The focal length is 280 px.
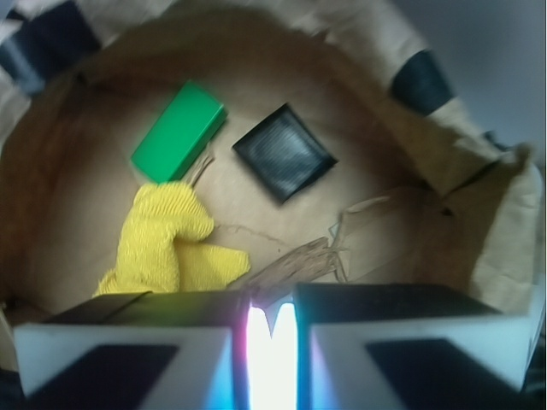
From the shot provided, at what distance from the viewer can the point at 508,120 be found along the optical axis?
175 mm

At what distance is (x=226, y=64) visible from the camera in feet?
0.55

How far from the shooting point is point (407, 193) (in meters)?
0.18

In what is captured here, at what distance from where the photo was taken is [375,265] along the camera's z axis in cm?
17.8

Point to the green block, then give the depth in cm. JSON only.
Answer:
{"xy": [178, 130], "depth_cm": 16.8}

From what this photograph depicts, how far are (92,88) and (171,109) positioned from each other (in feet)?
0.21

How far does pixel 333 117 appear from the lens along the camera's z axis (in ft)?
0.58

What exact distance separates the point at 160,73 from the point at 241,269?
13.6cm

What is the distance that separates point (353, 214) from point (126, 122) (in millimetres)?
161

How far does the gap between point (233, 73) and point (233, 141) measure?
0.137 ft

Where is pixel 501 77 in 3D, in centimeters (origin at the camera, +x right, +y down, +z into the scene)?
(16.4, -9.0, 17.3)

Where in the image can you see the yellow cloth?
(167,243)

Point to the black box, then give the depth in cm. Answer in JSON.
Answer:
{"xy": [285, 151], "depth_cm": 16.5}

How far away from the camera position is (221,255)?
0.580ft

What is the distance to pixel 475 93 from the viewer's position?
17.7 cm

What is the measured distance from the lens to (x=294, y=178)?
16.5 cm

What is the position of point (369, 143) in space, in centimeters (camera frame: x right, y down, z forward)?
(7.1, -4.2, 18.0)
